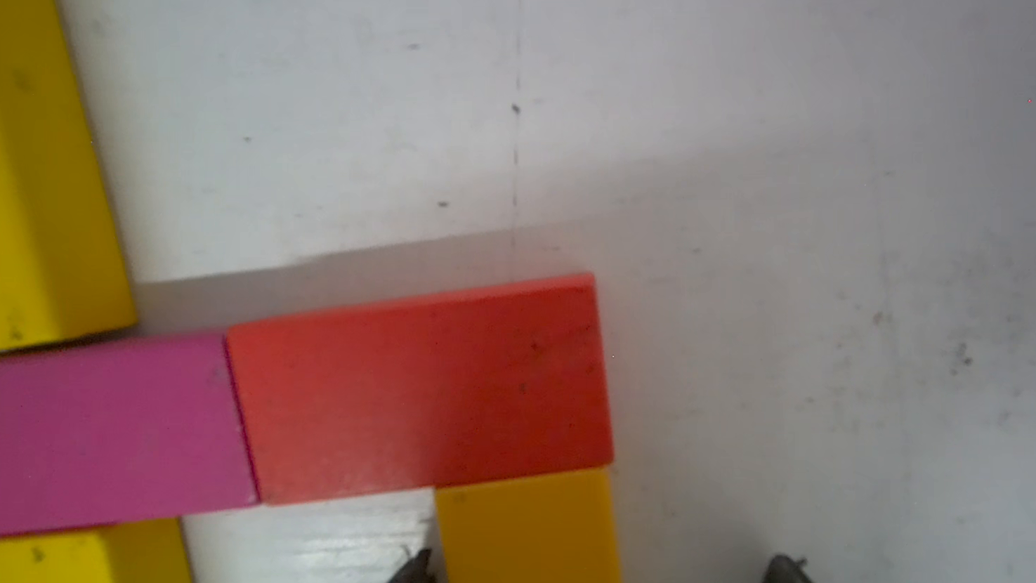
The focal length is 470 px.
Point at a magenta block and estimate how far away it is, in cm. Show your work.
Position in the image: (96, 434)
Opposite edges: (68, 349), (88, 524)
Size in the image = √((88 - 68)² + (524 - 349)²) = 176 px
Physical size ≈ 2.9 cm
Distance from the camera = focal length · physical size / size in the image = 470 · 2.9 / 176 = 7.7 cm
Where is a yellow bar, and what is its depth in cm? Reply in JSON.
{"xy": [527, 534], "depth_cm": 8.1}
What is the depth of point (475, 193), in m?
0.086
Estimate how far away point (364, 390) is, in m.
0.077
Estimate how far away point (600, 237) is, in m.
0.088
